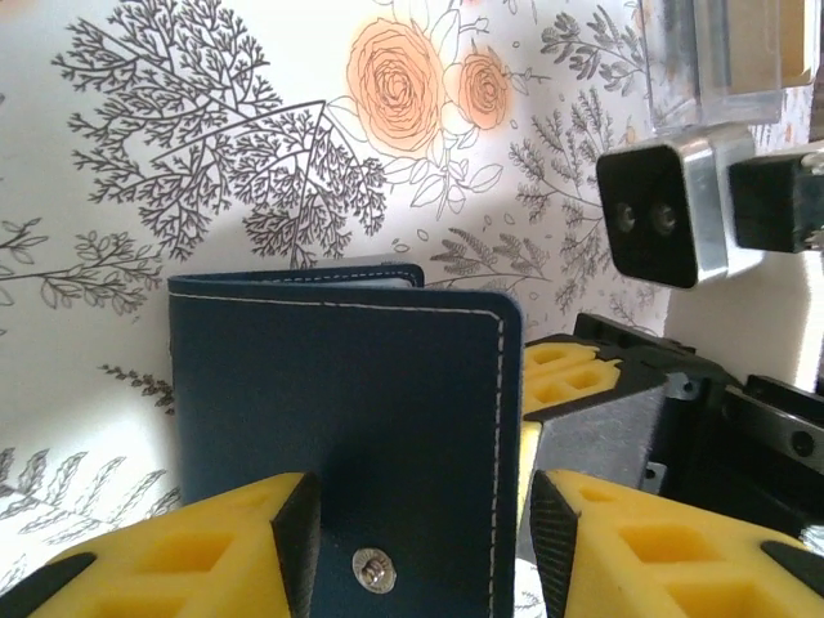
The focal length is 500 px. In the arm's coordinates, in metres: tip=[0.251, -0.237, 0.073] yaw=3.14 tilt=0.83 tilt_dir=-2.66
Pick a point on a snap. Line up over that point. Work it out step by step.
Snap: pixel (374, 572)
Where the gripper would land: (426, 493)
Error right in the picture ≈ -0.006 m
Error up in the picture ≈ -0.017 m
Picture right, in the arm's axes = (cos(yaw), sin(yaw)) = (cos(3.14), sin(3.14)) = (-1.000, 0.002)
Picture up, in the arm's axes = (-sin(yaw), cos(yaw)) = (-0.002, -1.000)
Move = error right × picture right + error up × picture up = -0.006 × (-1.000, 0.002) + (-0.017) × (-0.002, -1.000) = (0.006, 0.017) m
New position = tip + move = (0.251, -0.237) + (0.006, 0.017) = (0.257, -0.220) m
Length of the move = √(0.006² + 0.017²) = 0.018 m
Already lined up (within 0.02 m)? 0.018 < 0.02, so yes
